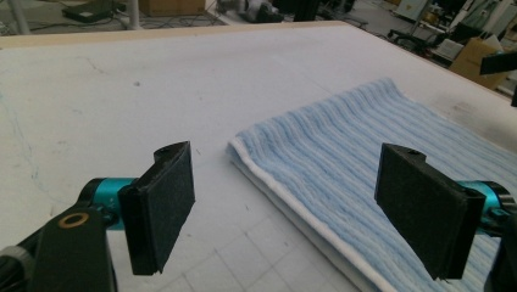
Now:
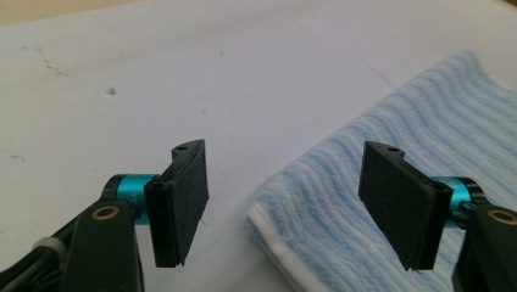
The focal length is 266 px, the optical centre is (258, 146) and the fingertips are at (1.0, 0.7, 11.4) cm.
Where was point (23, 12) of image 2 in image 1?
[77, 38]
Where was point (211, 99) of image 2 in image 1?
[205, 93]
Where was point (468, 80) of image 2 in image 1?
[388, 95]
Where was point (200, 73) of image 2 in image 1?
[198, 79]
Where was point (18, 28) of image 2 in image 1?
[74, 46]
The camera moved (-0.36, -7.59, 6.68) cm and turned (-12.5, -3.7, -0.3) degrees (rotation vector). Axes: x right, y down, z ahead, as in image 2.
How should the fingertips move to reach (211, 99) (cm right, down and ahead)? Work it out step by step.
Same point in image 1: (205, 93)
Lens distortion: small
Without the rotation = (205, 93) rotated by (12.5, 3.7, 0.3) degrees = (220, 30)
Parallax in y = 30 - 99 = -69 px
Pixels from centre = 30 - 146 = -116 px
Depth = (focal length * move down - pixels from centre * move ahead) / parallax = (266 * (-7.59) - (-116) * 6.68) / (-69) = (-2018.94 - (-774.88)) / (-69) = -1244.06 / (-69) = 18.0 cm
Right of the camera = (x - centre x) * depth / focal length = (211 - 258) * 18.0 / 266 = -3.2 cm
Down from the camera = (y - centre y) * depth / focal length = (99 - 146) * 18.0 / 266 = -3.2 cm
From the fingertips = (right, down, depth) - fingertips = (-3.2, -3.2, 18.0) - (1.0, 0.7, 11.4) = (-4.2, -3.9, 6.6) cm
If I closed now, would that point be between the fingertips? no
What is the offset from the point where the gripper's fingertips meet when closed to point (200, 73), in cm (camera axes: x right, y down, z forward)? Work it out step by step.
Same point in image 1: (198, 79)
Lens distortion: small
Without the rotation = (198, 79) rotated by (12.5, 3.7, 0.3) degrees = (212, 14)
Parallax in y = 14 - 73 = -59 px
Pixels from centre = 14 - 146 = -132 px
Depth = (focal length * move down - pixels from centre * move ahead) / parallax = (266 * (-7.59) - (-132) * 6.68) / (-59) = (-2018.94 - (-881.76)) / (-59) = -1137.18 / (-59) = 19.3 cm
Right of the camera = (x - centre x) * depth / focal length = (200 - 258) * 19.3 / 266 = -4.2 cm
Down from the camera = (y - centre y) * depth / focal length = (73 - 146) * 19.3 / 266 = -5.3 cm
From the fingertips = (right, down, depth) - fingertips = (-4.2, -5.3, 19.3) - (1.0, 0.7, 11.4) = (-5.2, -6.0, 7.9) cm
If I closed now, would that point be between the fingertips? no
